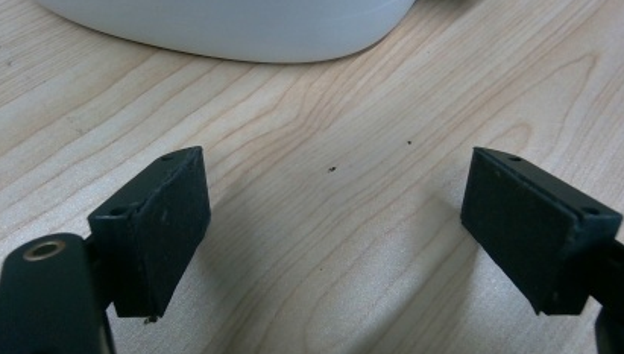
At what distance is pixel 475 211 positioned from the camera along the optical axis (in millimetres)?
84

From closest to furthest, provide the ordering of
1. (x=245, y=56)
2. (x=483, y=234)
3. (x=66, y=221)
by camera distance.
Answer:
(x=483, y=234) → (x=66, y=221) → (x=245, y=56)

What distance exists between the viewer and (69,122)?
0.12m

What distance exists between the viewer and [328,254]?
9.9 cm

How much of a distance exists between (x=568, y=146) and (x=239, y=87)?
0.12m

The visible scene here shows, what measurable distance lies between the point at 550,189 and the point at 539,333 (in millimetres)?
50

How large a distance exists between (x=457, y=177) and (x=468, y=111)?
0.091 ft

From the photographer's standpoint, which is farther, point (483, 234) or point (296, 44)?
point (296, 44)

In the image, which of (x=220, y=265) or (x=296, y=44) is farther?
(x=296, y=44)

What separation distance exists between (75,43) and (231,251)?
0.360 feet

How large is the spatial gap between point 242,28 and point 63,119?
72mm

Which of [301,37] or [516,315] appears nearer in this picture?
[516,315]

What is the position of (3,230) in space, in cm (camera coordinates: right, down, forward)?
(-9.5, 1.6, 10.2)

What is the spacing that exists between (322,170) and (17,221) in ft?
0.32

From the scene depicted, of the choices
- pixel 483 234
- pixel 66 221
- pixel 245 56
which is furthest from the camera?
pixel 245 56

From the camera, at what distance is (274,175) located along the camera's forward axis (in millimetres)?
109

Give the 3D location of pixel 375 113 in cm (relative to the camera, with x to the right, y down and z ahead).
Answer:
(2.3, -2.3, 11.9)

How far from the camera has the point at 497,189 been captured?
76 mm

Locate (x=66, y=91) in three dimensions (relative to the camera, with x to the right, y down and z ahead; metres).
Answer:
(-0.092, -0.032, 0.123)

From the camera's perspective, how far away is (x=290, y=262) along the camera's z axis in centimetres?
9.8

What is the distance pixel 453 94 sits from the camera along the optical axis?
12.3cm

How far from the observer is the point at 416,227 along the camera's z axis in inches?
4.02

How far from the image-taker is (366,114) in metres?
0.12
